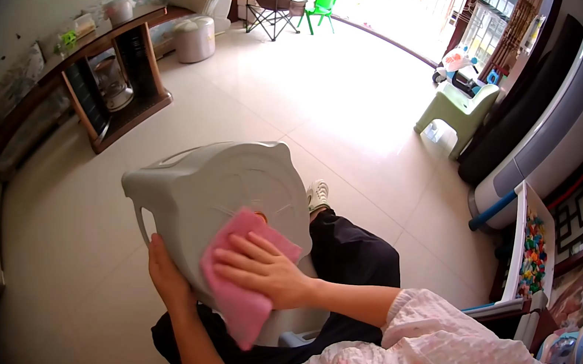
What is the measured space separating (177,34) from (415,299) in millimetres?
2005

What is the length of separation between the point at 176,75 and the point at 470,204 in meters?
2.218

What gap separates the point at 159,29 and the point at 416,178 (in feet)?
7.158

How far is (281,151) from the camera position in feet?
1.192

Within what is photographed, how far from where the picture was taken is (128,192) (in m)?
0.359

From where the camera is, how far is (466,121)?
1.077 metres

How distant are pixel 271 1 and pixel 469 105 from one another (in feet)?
5.752

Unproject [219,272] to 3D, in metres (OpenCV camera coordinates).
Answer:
(-0.090, 0.113, 0.259)

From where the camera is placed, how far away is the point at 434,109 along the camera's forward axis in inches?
47.03

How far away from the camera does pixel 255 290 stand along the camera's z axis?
10.77 inches

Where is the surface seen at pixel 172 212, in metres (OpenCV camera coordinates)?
(-0.142, 0.036, 0.245)

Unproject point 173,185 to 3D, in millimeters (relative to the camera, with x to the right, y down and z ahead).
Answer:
(-135, 4, 237)

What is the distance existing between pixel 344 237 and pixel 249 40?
2.169 meters

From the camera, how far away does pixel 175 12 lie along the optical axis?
151.0cm

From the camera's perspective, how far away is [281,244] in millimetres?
355

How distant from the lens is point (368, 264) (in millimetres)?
565

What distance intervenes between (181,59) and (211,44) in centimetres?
27.8

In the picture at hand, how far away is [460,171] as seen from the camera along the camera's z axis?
1192 mm

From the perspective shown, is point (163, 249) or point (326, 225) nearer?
point (163, 249)
